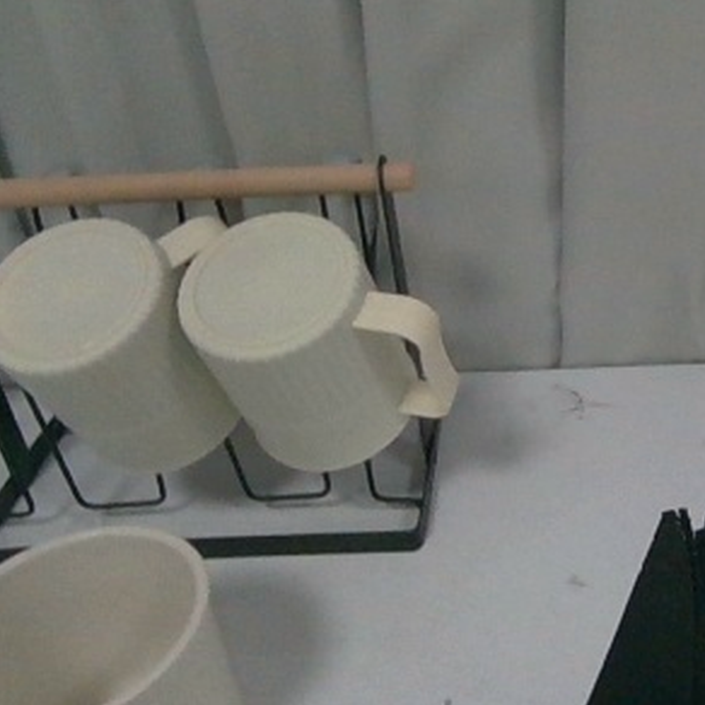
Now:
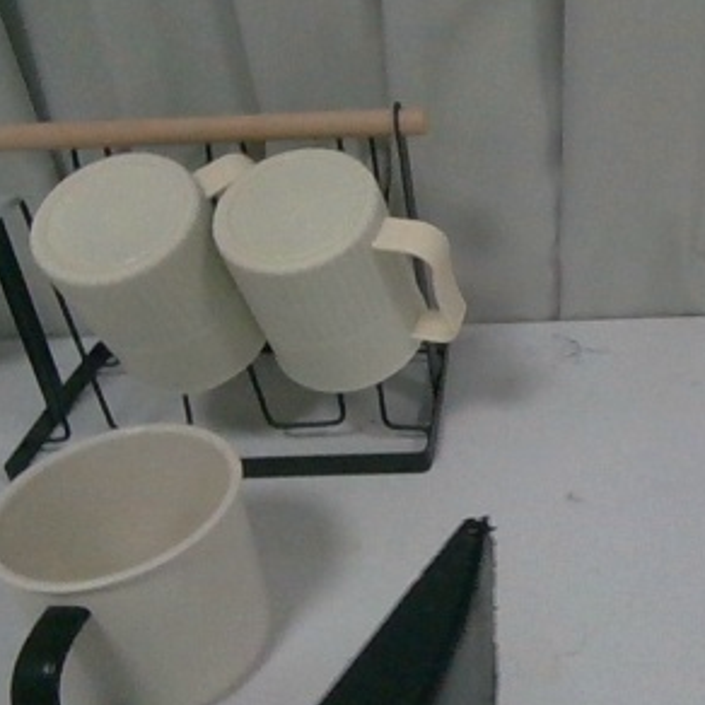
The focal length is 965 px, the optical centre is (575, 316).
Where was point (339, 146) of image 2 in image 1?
[320, 204]
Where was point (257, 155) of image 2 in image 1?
[231, 216]
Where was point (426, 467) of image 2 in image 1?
[417, 544]
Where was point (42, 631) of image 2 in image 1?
out of view
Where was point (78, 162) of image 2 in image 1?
[38, 219]
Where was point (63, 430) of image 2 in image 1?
[26, 504]
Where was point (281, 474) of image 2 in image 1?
[262, 553]
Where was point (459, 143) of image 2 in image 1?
[452, 189]
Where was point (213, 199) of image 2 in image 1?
[179, 270]
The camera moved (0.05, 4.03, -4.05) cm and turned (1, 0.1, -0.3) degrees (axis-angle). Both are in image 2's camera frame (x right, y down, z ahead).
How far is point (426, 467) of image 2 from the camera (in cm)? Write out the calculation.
Same point in image 1: (417, 544)
Lens distortion: small
With the camera's turn undone = (417, 544) rotated by (-1, -0.1, 0.3) degrees = (413, 561)
Shift in y = 561 - 467 = 94 px
Pixels from centre = 561 - 316 = 245 px
Depth = (focal length * move down - pixels from centre * move ahead) / shift = (965 * 4.03 - 245 * (-4.05)) / 94 = (3888.95 - (-992.25)) / 94 = 4881.2 / 94 = 51.9 cm
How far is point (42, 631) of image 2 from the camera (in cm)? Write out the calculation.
Same point in image 1: out of view, so can't triangulate
Estimated depth ~ 32.2 cm
